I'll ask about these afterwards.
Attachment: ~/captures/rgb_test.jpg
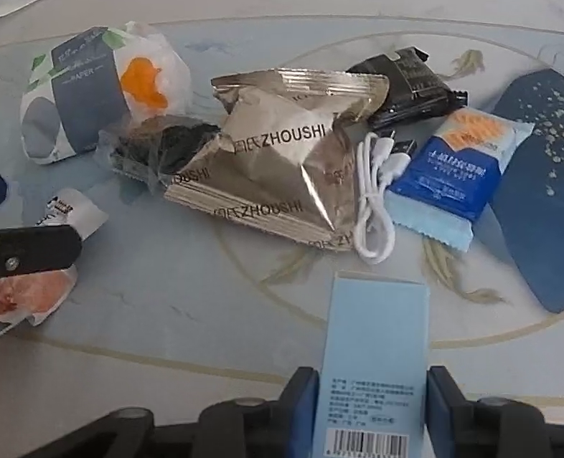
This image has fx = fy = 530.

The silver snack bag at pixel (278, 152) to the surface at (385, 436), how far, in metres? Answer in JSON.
{"estimate_m": 0.161}
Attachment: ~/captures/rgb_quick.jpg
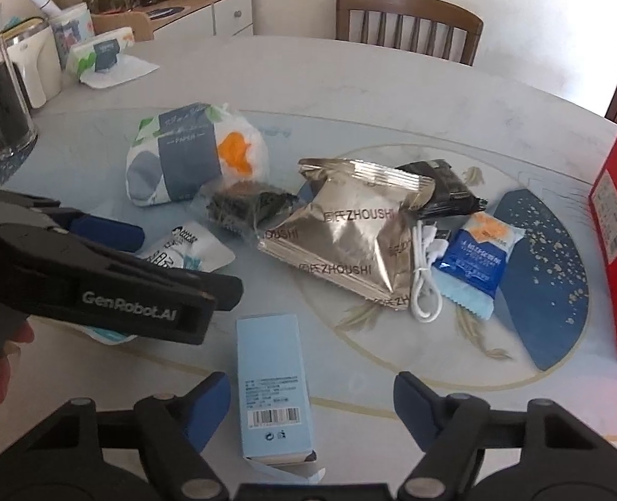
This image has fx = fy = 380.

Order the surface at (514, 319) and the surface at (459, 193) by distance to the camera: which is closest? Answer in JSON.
{"estimate": "surface at (514, 319)"}
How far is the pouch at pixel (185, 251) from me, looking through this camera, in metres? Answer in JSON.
{"estimate_m": 0.238}
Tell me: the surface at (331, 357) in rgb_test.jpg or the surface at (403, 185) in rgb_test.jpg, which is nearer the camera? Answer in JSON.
{"estimate": "surface at (331, 357) in rgb_test.jpg"}
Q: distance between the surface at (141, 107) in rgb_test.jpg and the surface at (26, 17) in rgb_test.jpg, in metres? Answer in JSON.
{"estimate_m": 0.329}
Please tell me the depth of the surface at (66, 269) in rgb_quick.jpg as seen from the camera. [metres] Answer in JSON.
{"estimate_m": 0.106}
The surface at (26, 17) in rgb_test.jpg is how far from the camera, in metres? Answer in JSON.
{"estimate_m": 0.522}
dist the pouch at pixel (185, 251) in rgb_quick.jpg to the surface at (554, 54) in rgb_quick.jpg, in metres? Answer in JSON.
{"estimate_m": 1.330}
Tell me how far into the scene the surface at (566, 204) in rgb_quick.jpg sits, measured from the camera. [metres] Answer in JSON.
{"estimate_m": 0.316}
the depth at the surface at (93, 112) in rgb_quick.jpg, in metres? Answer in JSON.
{"estimate_m": 0.433}
